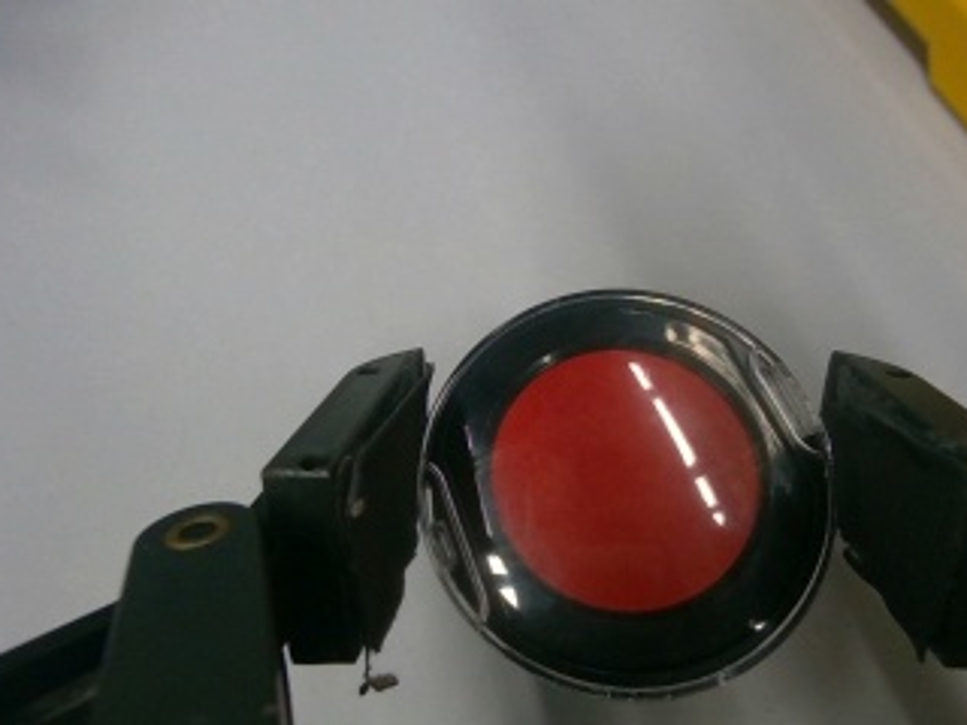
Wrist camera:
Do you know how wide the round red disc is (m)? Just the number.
0.034
